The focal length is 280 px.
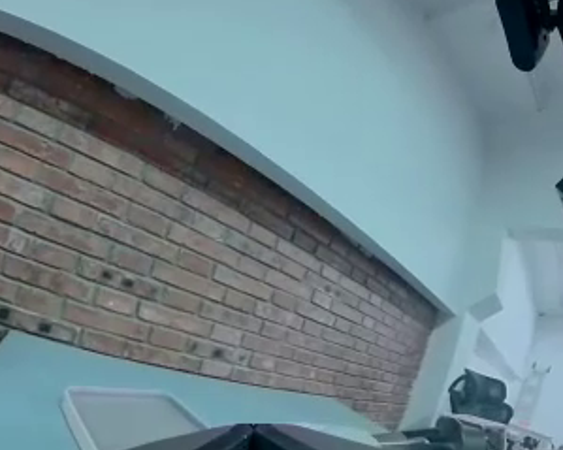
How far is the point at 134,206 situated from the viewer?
0.708 meters

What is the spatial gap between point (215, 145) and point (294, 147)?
23.9 cm

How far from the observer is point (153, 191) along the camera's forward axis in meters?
0.744

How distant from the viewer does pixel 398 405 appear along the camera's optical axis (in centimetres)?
153.1

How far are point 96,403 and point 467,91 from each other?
2734mm

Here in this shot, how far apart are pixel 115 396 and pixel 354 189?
96.4 centimetres

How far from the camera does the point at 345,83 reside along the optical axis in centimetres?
105.9

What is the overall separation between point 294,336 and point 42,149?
99.9 centimetres

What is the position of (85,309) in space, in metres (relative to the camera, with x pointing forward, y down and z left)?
(0.600, 0.199, 0.498)

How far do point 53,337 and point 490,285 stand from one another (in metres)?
2.218

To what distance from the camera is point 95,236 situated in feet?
2.092

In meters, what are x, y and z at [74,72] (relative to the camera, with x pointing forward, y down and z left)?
(0.625, -0.434, 0.524)

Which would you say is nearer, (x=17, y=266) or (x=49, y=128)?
(x=17, y=266)

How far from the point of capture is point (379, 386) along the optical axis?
1.383 m

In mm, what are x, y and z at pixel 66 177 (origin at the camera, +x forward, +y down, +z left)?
(605, -141, 525)

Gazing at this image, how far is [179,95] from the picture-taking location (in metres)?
0.670

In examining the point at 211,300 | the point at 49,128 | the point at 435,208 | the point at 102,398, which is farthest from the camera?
the point at 435,208

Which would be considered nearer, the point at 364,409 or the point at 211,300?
the point at 211,300

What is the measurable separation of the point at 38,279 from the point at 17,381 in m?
0.305

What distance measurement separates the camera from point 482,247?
1.776m

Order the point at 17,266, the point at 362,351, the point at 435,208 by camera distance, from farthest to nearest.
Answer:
the point at 435,208, the point at 362,351, the point at 17,266

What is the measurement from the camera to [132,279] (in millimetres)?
686

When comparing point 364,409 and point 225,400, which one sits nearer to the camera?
point 225,400
